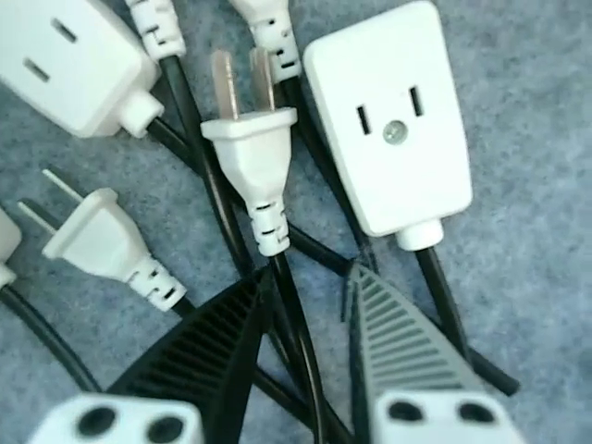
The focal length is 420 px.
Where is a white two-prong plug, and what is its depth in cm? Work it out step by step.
Location: (252, 141)
Edges: (221, 165), (289, 132)
Apparent size = √((289 − 221)² + (165 − 132)²) = 76 px
Physical size ≈ 2.1 cm
Distance from the camera = focal length × physical size ÷ apparent size = 420 × 2.1 ÷ 76 = 11.6 cm
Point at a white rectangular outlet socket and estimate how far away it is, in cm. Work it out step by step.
Location: (379, 71)
Edges: (328, 140), (457, 100)
Apparent size = √((457 − 328)² + (140 − 100)²) = 135 px
Physical size ≈ 3.3 cm
Distance from the camera = focal length × physical size ÷ apparent size = 420 × 3.3 ÷ 135 = 10.3 cm
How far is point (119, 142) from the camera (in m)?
0.129
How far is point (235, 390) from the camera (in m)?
0.097
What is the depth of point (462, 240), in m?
0.137
